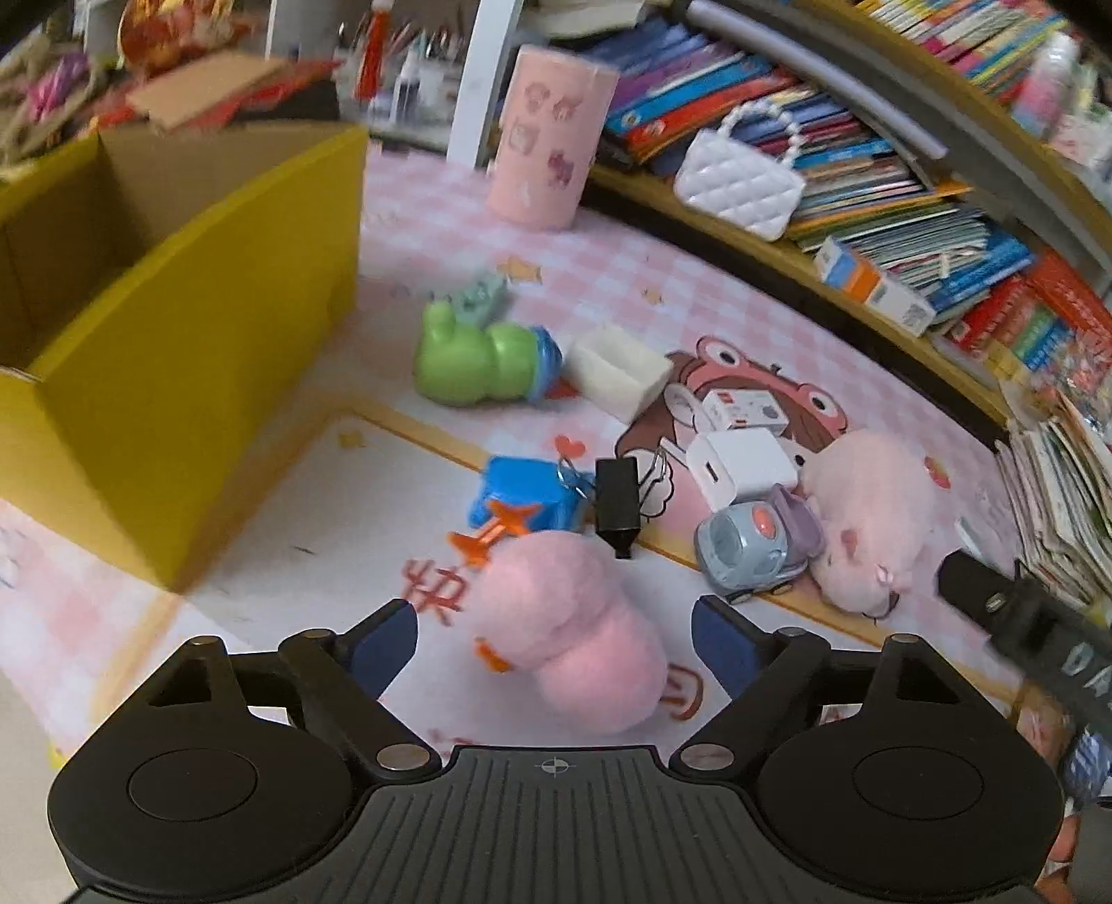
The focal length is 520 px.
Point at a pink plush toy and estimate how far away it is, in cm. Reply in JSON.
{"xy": [554, 613], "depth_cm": 15.9}
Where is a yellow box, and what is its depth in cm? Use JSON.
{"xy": [175, 277], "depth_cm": 12.2}
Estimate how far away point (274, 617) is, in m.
0.180
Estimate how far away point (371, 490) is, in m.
0.228
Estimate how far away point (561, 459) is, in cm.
27.0
